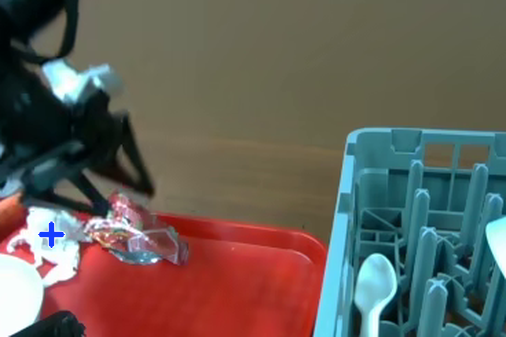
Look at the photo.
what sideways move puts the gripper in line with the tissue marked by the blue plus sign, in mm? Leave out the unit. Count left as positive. +234
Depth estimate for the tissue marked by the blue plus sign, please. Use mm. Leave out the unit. 423
